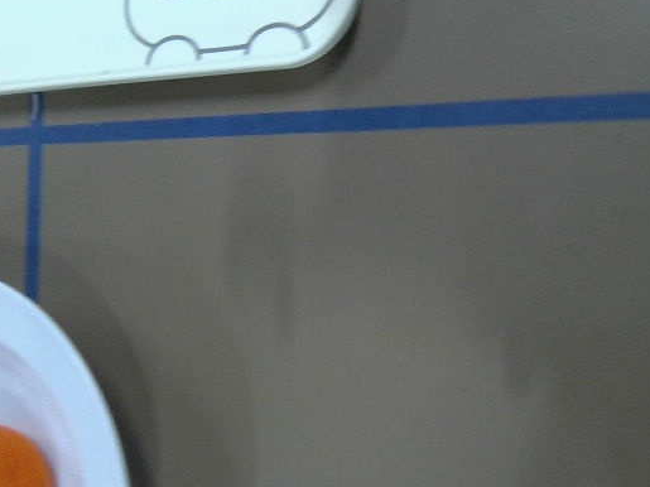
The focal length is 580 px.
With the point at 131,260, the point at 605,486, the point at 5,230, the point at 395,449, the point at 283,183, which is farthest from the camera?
the point at 5,230

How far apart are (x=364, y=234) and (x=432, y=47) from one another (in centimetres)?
8.3

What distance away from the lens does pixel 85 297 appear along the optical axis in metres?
0.31

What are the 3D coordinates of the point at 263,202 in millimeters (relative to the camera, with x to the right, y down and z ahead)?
(-29, -19, 271)

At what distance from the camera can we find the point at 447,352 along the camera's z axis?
238mm

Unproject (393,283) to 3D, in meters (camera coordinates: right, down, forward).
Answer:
(0.029, 0.017, 0.247)

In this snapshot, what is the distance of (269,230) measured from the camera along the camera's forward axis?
27.0cm

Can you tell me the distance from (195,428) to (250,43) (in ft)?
0.61

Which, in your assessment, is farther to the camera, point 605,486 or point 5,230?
point 5,230

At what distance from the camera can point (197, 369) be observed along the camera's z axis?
283 millimetres

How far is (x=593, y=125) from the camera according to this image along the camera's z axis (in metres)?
0.22

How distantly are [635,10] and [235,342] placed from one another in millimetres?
215

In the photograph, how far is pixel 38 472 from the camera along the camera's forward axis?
0.969 feet

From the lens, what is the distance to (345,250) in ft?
0.84

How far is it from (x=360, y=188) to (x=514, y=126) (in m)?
0.07

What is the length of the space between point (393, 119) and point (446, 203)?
4.3 centimetres

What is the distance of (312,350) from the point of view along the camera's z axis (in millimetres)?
261

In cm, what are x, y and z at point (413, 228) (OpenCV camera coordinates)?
(3.7, -0.6, 24.4)

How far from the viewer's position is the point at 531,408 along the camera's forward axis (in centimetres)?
22.5

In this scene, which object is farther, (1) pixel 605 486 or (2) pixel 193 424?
(2) pixel 193 424

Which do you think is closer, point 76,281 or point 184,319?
point 184,319

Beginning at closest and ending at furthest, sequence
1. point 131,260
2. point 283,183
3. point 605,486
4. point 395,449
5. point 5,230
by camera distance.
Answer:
1. point 605,486
2. point 395,449
3. point 283,183
4. point 131,260
5. point 5,230

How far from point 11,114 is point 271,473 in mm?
243
